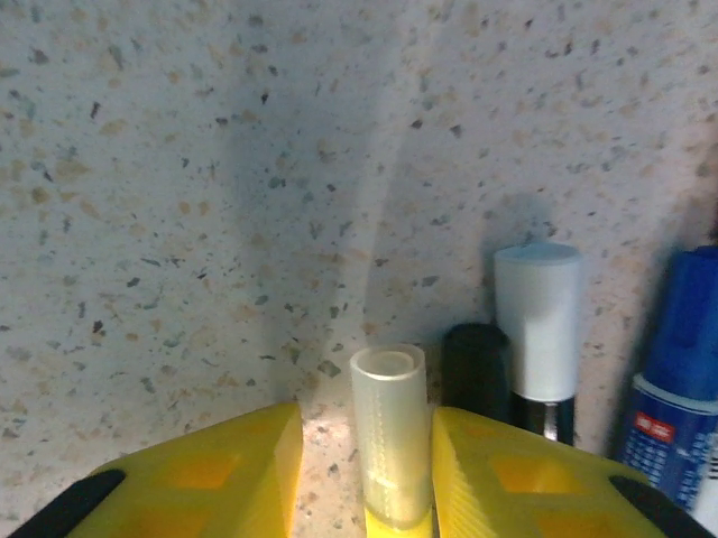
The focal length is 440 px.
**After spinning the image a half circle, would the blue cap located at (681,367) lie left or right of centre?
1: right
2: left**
2

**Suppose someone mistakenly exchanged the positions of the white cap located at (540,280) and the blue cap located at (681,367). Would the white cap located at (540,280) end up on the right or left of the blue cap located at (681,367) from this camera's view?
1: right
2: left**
1

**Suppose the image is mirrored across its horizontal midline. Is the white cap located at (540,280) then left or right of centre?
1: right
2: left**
1

